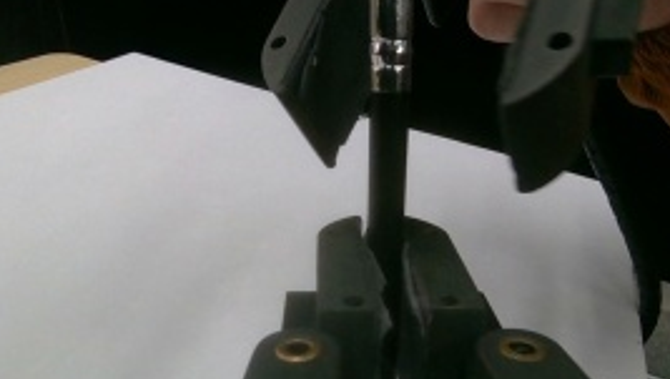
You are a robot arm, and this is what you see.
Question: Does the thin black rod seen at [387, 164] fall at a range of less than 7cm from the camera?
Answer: no

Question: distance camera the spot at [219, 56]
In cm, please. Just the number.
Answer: 119.2

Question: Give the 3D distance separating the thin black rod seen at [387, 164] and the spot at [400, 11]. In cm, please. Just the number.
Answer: 2.4

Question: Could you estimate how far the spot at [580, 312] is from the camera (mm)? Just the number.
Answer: 309

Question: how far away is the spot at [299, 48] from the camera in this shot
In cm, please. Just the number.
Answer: 9.6

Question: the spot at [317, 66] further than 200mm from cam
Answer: no

